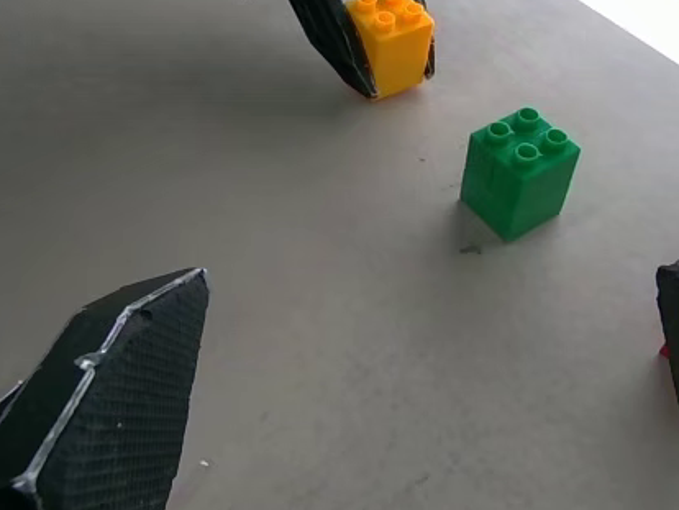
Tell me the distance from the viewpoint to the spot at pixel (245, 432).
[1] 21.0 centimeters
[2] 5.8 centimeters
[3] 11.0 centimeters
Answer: 1
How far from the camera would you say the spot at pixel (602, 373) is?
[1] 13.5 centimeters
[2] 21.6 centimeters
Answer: 2
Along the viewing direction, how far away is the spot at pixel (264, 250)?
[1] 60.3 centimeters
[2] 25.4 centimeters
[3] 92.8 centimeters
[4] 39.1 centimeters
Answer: 2
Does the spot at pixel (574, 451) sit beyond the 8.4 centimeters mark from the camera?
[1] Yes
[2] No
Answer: 1
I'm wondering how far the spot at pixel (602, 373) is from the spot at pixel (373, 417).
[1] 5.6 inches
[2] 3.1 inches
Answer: 2
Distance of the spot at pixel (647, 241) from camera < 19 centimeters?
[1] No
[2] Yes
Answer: 1
